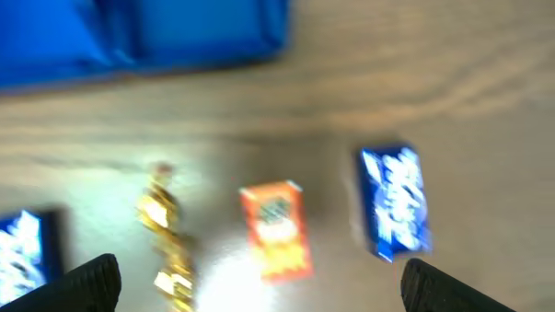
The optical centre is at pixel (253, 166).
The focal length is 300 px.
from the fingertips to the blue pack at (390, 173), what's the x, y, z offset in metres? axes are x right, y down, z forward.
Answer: [0.095, -0.031, 0.111]
